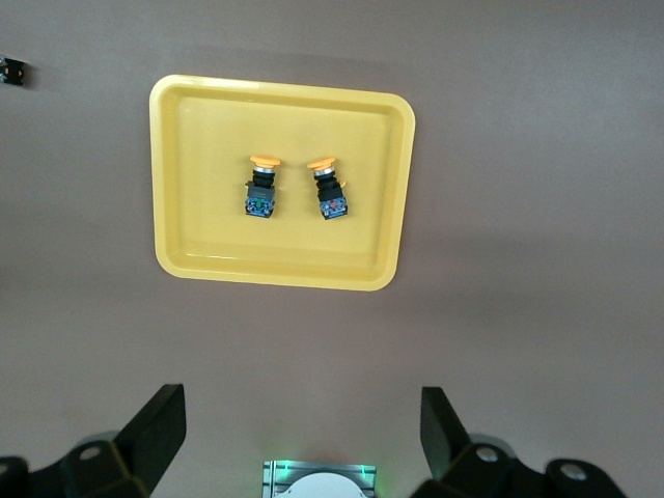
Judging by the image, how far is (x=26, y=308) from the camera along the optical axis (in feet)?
1.958

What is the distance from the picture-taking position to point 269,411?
0.655 meters

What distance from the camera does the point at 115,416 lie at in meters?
0.654

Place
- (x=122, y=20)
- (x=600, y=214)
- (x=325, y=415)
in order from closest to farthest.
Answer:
1. (x=122, y=20)
2. (x=600, y=214)
3. (x=325, y=415)

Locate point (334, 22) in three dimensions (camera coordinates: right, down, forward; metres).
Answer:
(0.000, -0.284, 0.497)

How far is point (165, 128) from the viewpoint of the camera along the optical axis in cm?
51.0

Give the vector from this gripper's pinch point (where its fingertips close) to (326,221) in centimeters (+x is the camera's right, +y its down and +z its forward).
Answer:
(-0.1, -10.1, 40.5)

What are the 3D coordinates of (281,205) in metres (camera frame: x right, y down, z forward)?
(-0.074, -0.062, 0.561)

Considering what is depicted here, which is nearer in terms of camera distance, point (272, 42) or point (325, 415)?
point (272, 42)

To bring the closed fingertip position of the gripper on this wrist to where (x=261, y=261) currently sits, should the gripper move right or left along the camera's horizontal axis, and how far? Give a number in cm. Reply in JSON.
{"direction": "left", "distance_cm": 9.4}

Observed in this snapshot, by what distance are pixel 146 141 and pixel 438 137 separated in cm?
39.0

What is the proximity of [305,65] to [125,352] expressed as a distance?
0.501m

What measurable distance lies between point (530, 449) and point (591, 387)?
0.489ft

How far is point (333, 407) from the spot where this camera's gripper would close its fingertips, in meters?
0.529

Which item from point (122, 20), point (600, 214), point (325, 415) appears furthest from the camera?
point (325, 415)

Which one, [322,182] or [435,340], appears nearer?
[322,182]

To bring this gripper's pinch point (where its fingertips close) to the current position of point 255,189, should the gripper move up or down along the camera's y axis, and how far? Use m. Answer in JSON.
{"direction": "up", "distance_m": 0.140}

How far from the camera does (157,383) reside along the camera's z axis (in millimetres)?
637

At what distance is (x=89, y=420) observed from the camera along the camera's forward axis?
65.5 cm

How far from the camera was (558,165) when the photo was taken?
55.0 cm

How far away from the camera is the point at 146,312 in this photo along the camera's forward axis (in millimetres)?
603

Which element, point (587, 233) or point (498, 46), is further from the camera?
point (587, 233)

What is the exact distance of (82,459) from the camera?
0.102 metres

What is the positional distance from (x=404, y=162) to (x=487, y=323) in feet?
0.931

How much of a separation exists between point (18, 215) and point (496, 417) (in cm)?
79.3

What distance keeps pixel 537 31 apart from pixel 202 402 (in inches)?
28.28

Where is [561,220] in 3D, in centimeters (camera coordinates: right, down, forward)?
(32.5, -4.3, 57.1)
